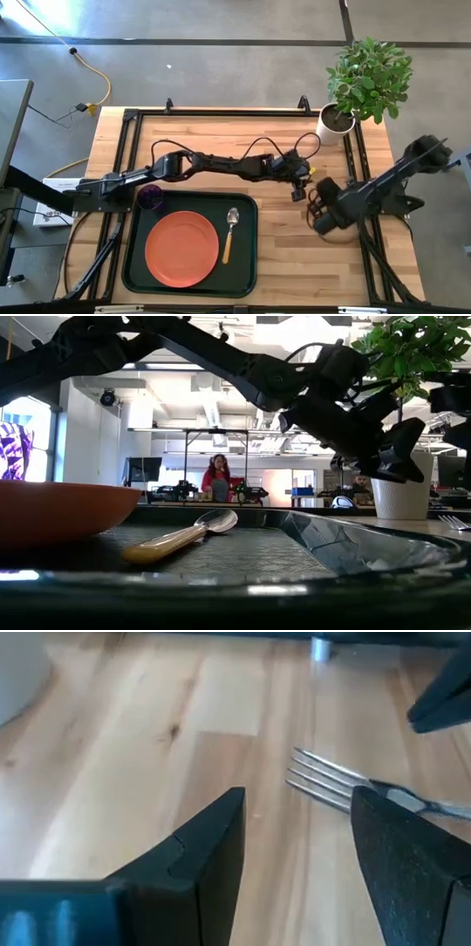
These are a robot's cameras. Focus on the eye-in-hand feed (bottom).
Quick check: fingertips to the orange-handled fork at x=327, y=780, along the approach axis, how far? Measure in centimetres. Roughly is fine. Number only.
8
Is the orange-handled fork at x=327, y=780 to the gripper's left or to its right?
right
